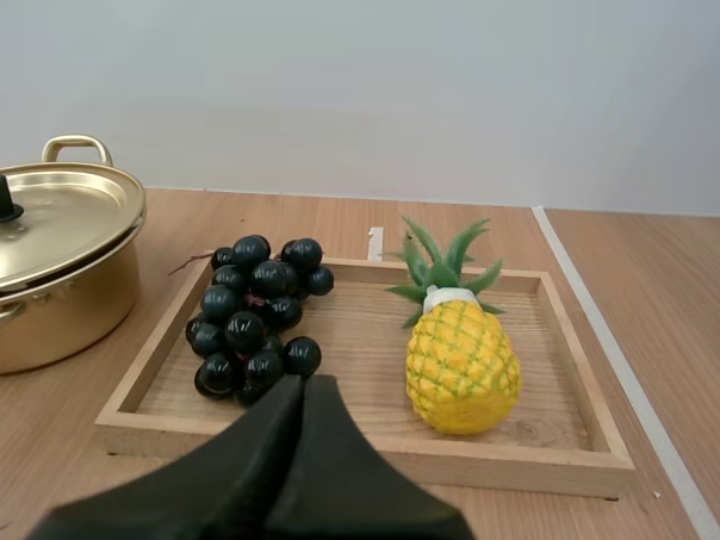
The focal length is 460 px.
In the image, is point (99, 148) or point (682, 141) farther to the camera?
point (682, 141)

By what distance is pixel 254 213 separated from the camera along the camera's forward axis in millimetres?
456

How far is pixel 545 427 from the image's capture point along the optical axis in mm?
249

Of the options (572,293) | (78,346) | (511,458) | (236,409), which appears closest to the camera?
(511,458)

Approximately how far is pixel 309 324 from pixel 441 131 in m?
0.243

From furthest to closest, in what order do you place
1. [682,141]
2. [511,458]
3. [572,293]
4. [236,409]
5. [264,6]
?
[682,141] → [264,6] → [572,293] → [236,409] → [511,458]

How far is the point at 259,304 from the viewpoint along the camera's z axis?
27.1 cm

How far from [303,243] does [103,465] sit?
165 millimetres

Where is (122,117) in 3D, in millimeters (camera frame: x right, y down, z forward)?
(-238, -153, 460)

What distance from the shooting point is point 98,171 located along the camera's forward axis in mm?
351

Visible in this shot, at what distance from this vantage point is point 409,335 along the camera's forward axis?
0.307 meters

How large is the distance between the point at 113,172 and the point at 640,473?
39.4 cm

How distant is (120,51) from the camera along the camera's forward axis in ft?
1.390

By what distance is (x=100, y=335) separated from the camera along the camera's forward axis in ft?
0.995

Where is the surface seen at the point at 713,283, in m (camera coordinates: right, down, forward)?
(0.291, 0.011, 0.376)

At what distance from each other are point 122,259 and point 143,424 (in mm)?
116

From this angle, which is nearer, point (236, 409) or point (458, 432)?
point (458, 432)

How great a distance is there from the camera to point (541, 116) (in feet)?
1.410

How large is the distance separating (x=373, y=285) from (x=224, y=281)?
118 millimetres

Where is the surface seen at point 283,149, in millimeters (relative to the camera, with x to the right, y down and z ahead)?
(-78, -122, 466)

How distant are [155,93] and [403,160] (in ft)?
0.819

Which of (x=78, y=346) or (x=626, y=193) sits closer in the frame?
(x=78, y=346)

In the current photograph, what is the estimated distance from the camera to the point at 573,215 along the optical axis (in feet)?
1.539
